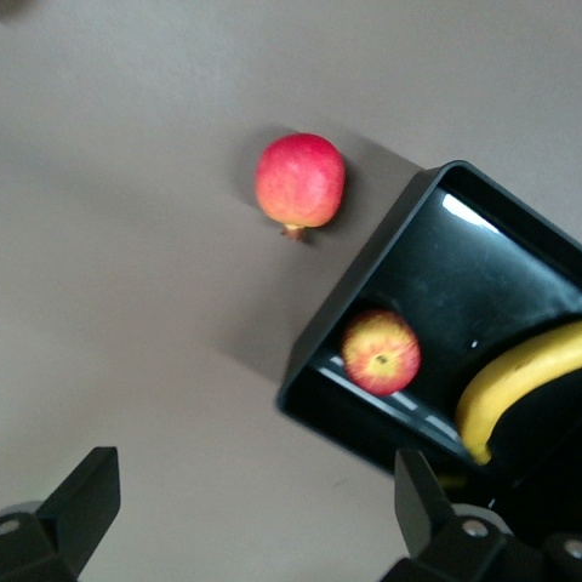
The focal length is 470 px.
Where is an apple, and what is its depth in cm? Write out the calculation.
Pixel: (381, 346)
Edge pixels: (367, 309), (393, 392)
Size in pixels = √((393 - 367)² + (392 - 309)²) = 87 px
Real size ≈ 7.7 cm
Depth = focal length × real size / size in pixels = 470 × 7.7 / 87 = 41.6 cm
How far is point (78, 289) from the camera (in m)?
0.470
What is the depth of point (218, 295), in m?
0.467
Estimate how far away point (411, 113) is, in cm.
41.1
